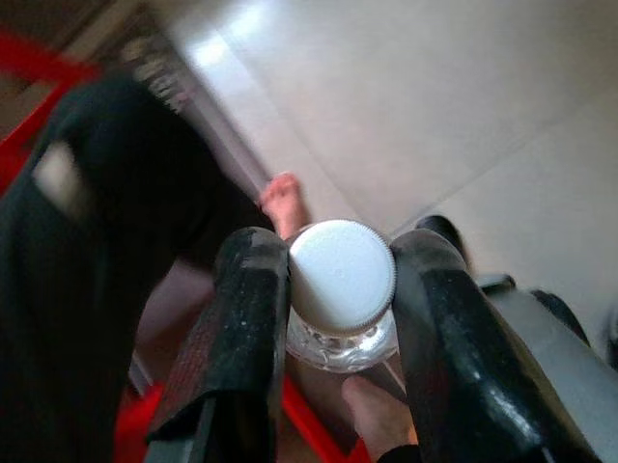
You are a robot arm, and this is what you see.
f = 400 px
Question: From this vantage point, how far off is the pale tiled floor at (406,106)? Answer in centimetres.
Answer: around 65 cm

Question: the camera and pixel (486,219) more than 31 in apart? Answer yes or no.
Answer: no

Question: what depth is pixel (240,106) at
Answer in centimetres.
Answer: around 71 cm

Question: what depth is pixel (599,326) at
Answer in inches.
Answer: around 23 in

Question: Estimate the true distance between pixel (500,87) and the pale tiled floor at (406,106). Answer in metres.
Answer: around 0.15 m

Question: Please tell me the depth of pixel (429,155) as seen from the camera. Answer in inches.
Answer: around 25 in

